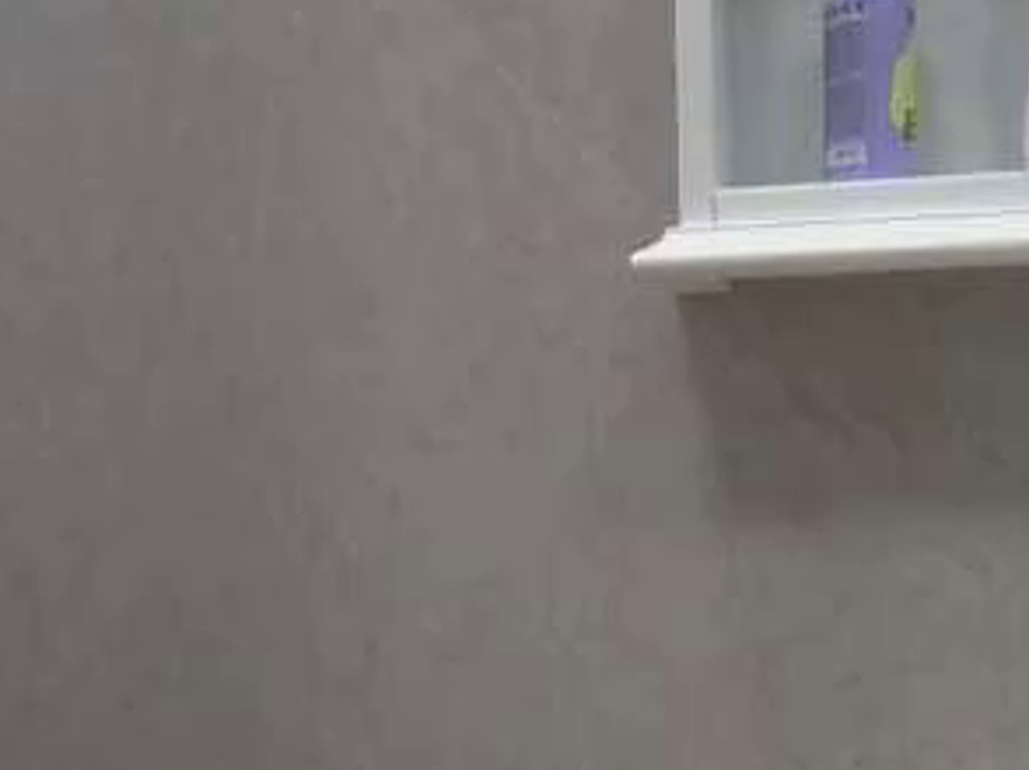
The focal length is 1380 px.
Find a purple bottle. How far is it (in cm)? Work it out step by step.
Position in the image: (869, 15)
Opposite edges: (824, 56), (911, 56)
Size in pixels = 911 - 824 = 87 px
Real size ~ 3.6 cm
Distance from the camera = focal length * real size / size in pixels = 1380 * 3.6 / 87 = 57.1 cm
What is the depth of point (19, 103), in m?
0.730
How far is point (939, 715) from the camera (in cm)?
74.2
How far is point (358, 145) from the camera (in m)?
0.699
